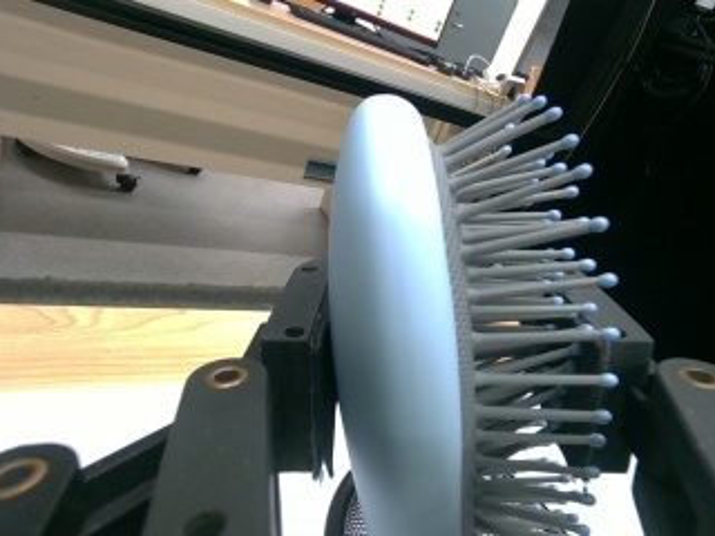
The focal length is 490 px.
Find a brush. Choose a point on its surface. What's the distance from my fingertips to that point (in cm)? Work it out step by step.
Where the fingertips would meet: at (426, 299), depth ≈ 11.4 cm
Brush: at (461, 329), depth ≈ 7.2 cm
Forward = object depth - fingertip depth = 7.2 - 11.4 = -4.2 cm
Right of the fingertips ≈ 0.2 cm
Down from the fingertips ≈ 0.2 cm
Distance = √(forward² + right² + down²) = √((-4.2)² + 0.2² + 0.2²) = 4.2 cm
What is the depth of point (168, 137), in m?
1.214
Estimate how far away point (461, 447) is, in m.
0.069
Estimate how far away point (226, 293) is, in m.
1.407
